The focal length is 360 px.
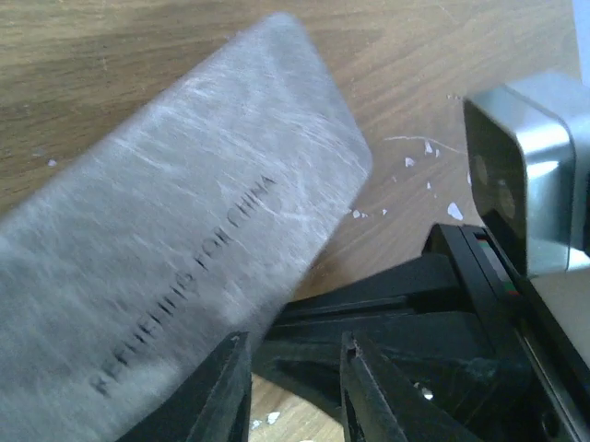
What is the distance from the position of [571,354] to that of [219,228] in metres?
0.097

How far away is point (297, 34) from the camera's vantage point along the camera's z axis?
4.36 inches

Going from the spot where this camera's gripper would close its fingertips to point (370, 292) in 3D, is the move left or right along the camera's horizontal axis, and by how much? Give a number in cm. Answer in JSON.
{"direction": "right", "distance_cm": 2.5}

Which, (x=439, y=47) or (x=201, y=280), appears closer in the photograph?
(x=201, y=280)

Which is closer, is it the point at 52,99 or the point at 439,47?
the point at 52,99

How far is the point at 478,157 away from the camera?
10.5cm

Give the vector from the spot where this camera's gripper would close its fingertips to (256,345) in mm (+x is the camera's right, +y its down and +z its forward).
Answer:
(-11, -1, 5)

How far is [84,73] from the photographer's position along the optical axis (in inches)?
4.13

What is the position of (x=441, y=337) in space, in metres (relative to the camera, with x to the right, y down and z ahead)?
(0.042, 0.032, 0.102)

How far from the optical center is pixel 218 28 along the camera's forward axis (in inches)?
5.24

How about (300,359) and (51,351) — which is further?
(300,359)

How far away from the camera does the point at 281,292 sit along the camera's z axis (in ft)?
0.345

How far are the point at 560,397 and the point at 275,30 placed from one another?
12.5 centimetres

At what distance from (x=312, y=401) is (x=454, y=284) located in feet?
0.212

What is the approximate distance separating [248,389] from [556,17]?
0.527 m

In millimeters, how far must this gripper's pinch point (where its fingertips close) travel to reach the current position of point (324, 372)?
41

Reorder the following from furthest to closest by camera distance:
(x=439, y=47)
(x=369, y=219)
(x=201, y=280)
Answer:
1. (x=439, y=47)
2. (x=369, y=219)
3. (x=201, y=280)

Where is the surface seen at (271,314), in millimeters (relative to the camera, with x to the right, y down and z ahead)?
(-6, 25, 103)

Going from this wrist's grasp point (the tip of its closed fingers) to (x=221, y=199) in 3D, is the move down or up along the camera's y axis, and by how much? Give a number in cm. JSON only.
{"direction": "up", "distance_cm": 4.1}

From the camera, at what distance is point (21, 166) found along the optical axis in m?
0.095

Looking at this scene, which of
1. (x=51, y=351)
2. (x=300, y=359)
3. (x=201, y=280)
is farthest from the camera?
(x=300, y=359)

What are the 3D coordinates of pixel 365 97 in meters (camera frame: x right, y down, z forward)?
(0.037, -0.067, 0.188)

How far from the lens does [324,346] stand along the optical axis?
110mm

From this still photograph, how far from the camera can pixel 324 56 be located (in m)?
0.169

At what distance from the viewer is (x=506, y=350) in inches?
3.80

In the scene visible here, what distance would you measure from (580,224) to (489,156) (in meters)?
0.028

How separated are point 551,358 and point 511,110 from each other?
0.220ft
